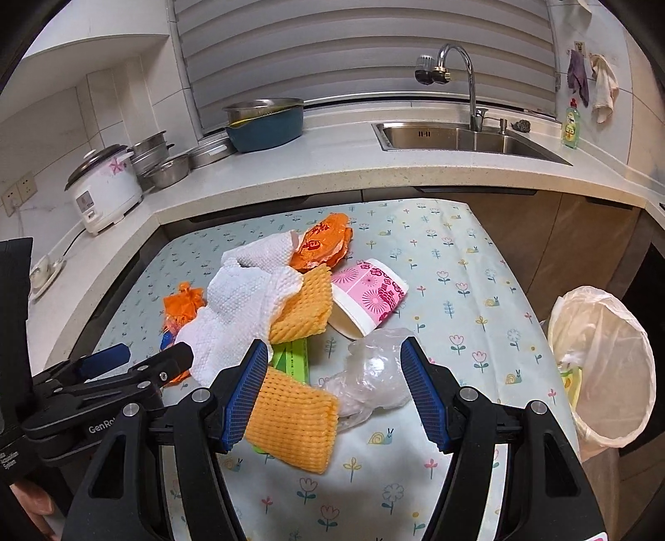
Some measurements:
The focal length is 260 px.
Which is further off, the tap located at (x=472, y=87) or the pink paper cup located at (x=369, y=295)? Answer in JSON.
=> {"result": "tap"}
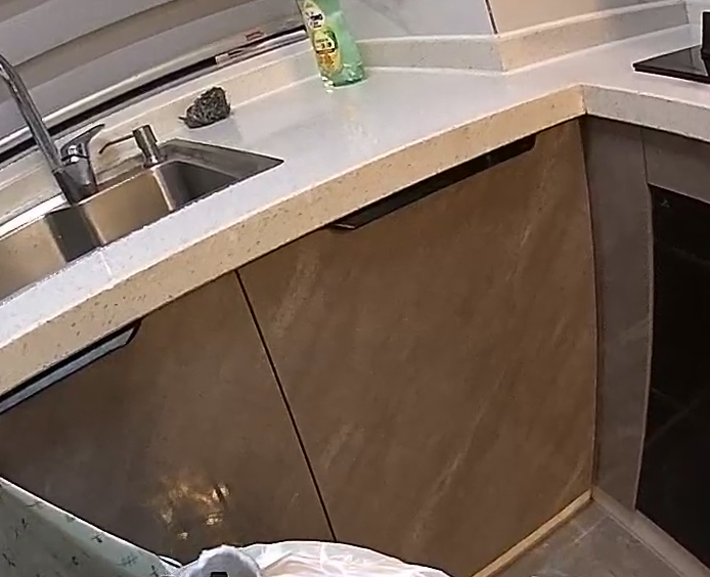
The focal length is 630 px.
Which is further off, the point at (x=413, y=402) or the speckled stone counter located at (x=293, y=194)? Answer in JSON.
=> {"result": "point at (x=413, y=402)"}
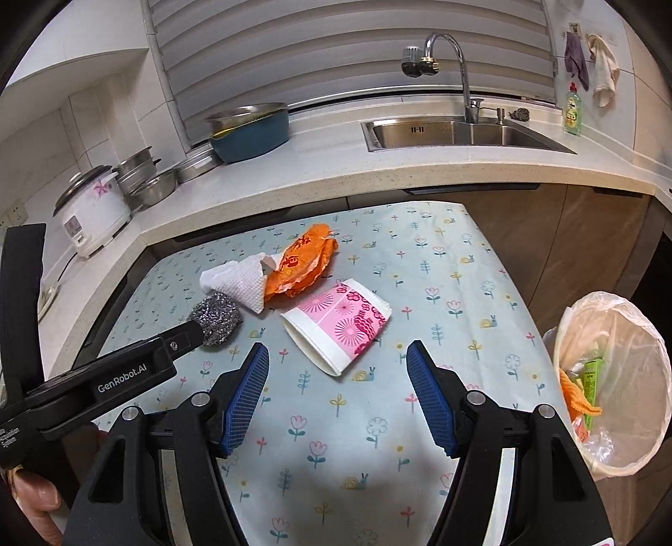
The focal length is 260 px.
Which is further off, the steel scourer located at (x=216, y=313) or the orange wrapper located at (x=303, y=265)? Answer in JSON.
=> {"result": "orange wrapper"}
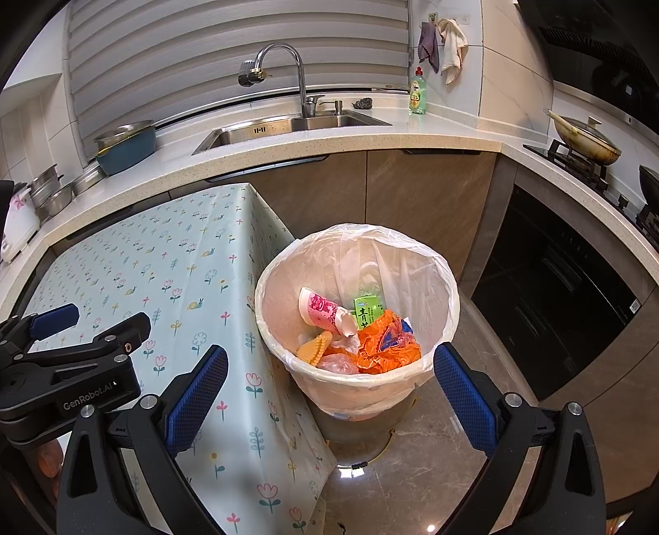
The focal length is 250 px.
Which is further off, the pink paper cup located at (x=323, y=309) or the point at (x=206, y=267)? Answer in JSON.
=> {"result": "pink paper cup located at (x=323, y=309)"}
